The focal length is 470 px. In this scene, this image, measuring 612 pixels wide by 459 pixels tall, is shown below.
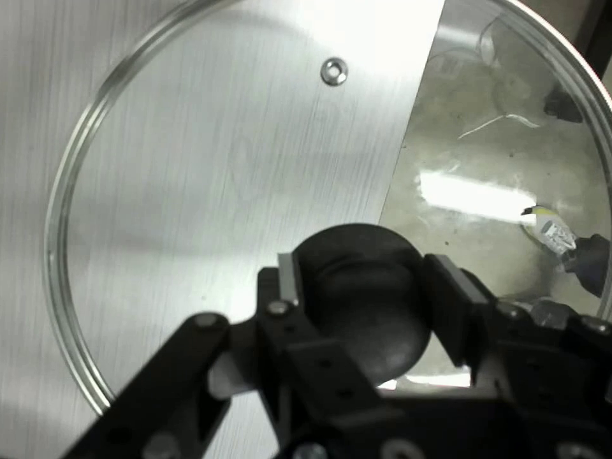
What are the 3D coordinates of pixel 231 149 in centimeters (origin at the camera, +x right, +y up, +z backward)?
(-4.6, 4.9, -28.6)

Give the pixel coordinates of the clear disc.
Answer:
[171,190]

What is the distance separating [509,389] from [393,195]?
0.771ft

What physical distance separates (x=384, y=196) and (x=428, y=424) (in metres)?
0.240

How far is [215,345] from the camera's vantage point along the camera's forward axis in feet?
0.352

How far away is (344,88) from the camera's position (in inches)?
11.45

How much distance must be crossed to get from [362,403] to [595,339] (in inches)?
2.66

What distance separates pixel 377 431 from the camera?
78 millimetres

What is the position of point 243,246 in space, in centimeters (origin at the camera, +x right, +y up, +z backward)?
(-4.2, -1.1, -31.0)

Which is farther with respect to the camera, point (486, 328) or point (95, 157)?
point (95, 157)

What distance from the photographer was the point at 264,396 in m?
0.121

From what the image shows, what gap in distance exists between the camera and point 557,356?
0.342 ft

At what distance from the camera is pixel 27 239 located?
275mm

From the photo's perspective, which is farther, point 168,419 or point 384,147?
point 384,147

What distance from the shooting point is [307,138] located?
29.6 centimetres

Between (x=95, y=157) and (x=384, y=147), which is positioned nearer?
(x=95, y=157)

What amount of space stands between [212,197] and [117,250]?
6.9 cm

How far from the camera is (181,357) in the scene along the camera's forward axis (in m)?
0.102
